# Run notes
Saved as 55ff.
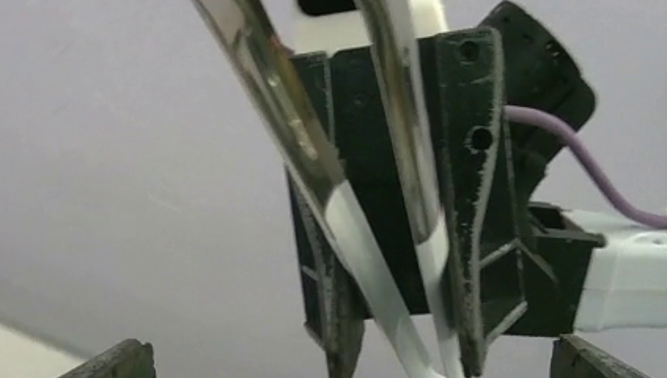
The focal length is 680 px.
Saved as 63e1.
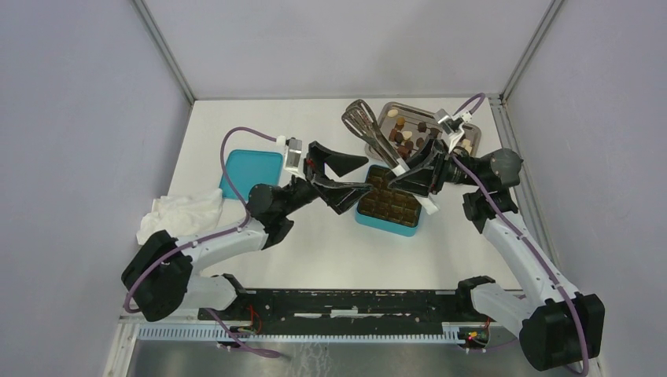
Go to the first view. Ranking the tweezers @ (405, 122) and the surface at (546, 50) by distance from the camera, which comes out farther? surface at (546, 50)
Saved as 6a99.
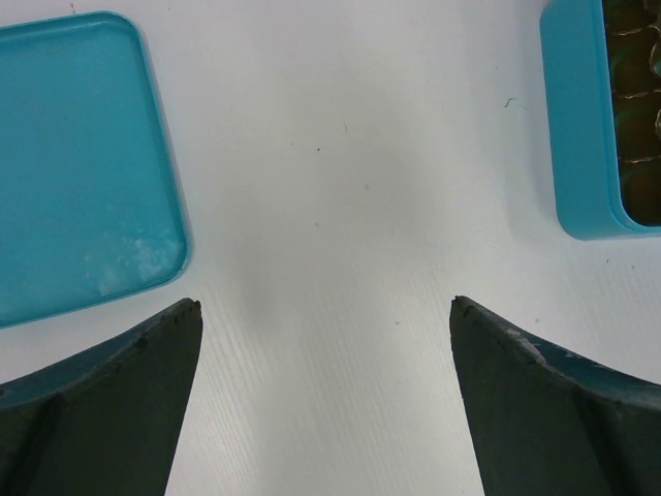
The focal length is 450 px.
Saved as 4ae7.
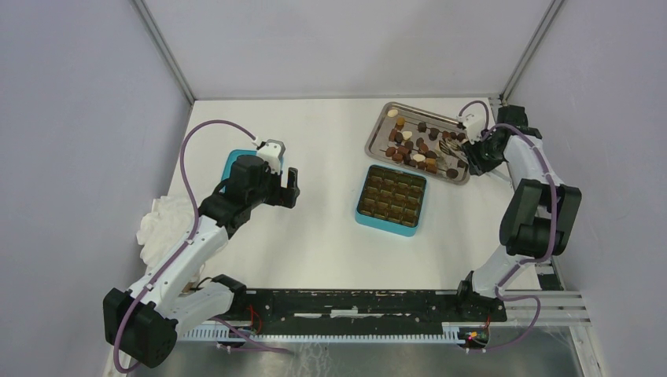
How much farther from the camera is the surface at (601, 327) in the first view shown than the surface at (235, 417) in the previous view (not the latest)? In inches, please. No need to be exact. 2
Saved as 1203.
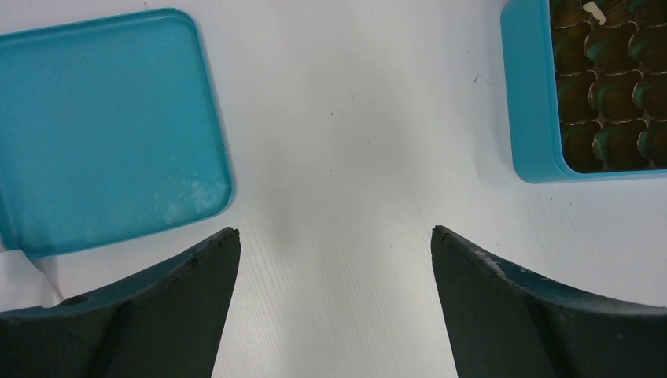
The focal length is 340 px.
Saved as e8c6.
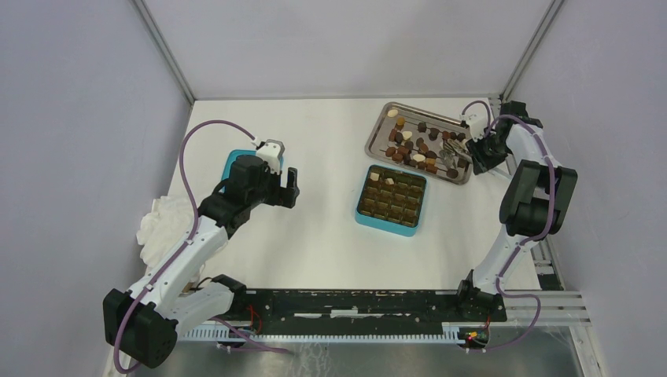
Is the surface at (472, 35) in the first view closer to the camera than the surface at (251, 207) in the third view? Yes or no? yes
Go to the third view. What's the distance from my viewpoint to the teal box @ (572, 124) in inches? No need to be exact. 12
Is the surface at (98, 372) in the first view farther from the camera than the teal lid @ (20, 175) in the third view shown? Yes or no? no
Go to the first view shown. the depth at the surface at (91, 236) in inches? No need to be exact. 30
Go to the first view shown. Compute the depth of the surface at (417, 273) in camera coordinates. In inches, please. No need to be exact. 10
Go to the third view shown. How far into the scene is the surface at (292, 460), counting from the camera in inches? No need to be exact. 12
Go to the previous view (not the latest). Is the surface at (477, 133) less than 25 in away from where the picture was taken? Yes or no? yes
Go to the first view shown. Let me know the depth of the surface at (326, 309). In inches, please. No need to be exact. 7
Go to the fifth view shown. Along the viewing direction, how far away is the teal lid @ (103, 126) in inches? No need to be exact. 11
